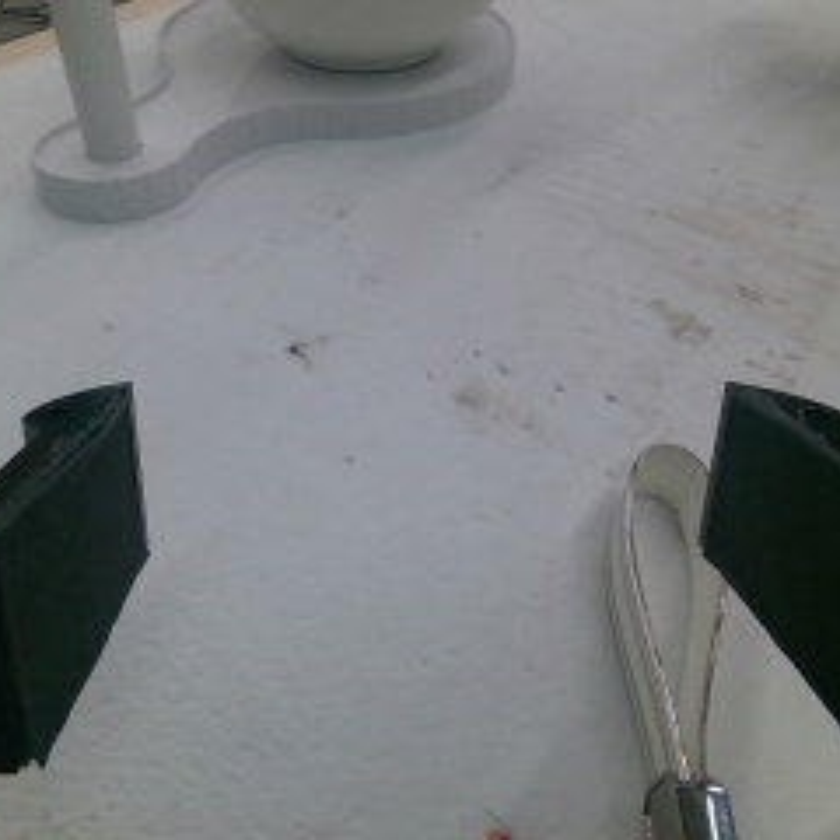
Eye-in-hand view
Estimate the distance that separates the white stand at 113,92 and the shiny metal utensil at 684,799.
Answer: 0.257 meters
